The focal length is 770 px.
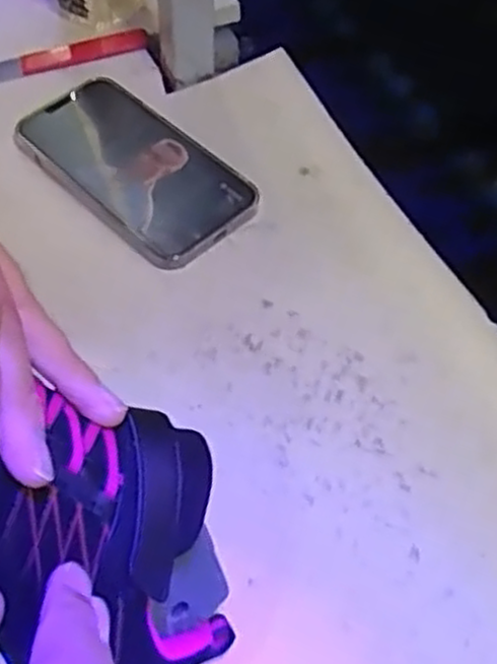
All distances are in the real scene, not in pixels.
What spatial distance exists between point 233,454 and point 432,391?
0.11 metres

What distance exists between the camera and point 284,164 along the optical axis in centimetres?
49.5

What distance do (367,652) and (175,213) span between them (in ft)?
0.83

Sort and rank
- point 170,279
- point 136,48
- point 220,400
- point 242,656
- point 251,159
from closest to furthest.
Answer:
1. point 242,656
2. point 220,400
3. point 170,279
4. point 251,159
5. point 136,48

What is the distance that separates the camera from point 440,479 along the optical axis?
37.5 centimetres

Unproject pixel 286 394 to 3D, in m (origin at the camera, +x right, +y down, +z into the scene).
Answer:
(0.018, 0.031, 0.396)

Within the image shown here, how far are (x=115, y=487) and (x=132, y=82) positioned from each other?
355 mm

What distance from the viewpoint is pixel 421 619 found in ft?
1.11

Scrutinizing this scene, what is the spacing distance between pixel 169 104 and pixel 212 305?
0.18 m

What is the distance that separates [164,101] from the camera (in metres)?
0.53

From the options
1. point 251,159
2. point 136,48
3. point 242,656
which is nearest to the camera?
point 242,656

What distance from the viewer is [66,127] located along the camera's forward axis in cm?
48.8

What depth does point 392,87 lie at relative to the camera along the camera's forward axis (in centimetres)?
66.0

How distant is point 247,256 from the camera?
45.4 cm

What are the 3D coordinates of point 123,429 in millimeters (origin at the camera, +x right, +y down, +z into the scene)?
(-45, 34, 272)

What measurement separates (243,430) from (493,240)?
0.887 feet

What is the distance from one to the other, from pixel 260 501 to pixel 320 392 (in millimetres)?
67

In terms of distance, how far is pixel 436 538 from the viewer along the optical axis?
0.36m

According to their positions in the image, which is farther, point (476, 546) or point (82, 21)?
point (82, 21)

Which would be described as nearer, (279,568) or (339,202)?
(279,568)

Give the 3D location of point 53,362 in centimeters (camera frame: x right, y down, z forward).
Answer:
(-6.8, 1.1, 26.4)

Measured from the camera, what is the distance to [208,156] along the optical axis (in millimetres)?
482

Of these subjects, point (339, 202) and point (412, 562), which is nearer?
point (412, 562)
